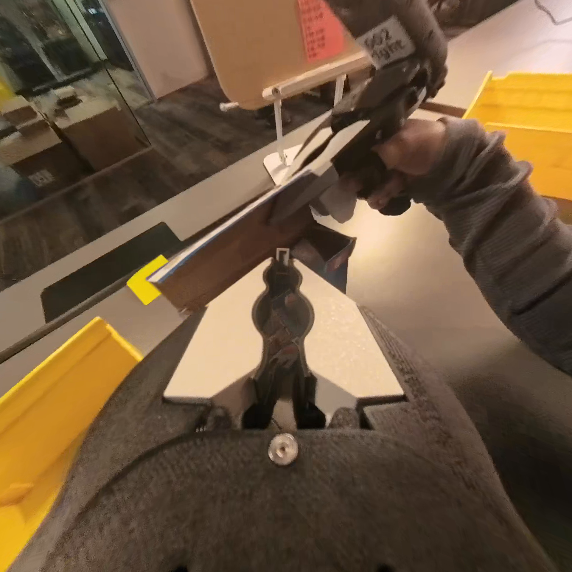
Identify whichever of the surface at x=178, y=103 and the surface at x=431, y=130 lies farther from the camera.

the surface at x=178, y=103

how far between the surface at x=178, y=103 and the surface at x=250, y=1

approximately 3.428 metres

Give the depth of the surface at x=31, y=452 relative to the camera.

approximately 0.259 metres

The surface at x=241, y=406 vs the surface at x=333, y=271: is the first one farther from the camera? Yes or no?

no

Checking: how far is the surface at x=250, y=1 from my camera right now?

approximately 0.344 metres

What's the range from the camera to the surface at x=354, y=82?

approximately 2.494 metres

